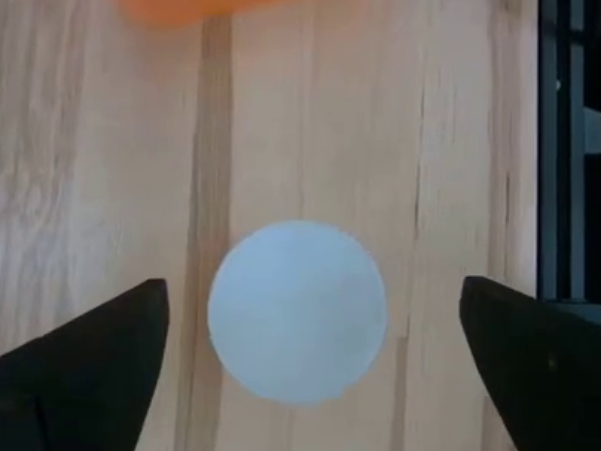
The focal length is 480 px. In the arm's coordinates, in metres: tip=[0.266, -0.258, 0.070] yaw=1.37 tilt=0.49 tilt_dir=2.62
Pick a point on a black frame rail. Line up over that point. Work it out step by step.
Black frame rail: at (563, 121)
Going straight down, the gripper lands at: (309, 298)
Error right in the picture: about 0.131 m
Error up in the picture: about 0.072 m
Picture right, in the arm's axes = (cos(yaw), sin(yaw)) = (cos(1.37), sin(1.37)) = (0.199, 0.980)
Picture up, in the arm's axes = (-sin(yaw), cos(yaw)) = (-0.980, 0.199)
Move = error right * picture right + error up * picture up = 0.131 * (0.199, 0.980) + 0.072 * (-0.980, 0.199) = (-0.044, 0.143) m
Goal = tip + move = (0.266, -0.258) + (-0.044, 0.143) = (0.222, -0.115) m
Distance to move = sqrt((-0.044)^2 + 0.143^2) = 0.150 m
Already lined up (within 0.02 m)? 0.150 >= 0.02, so no
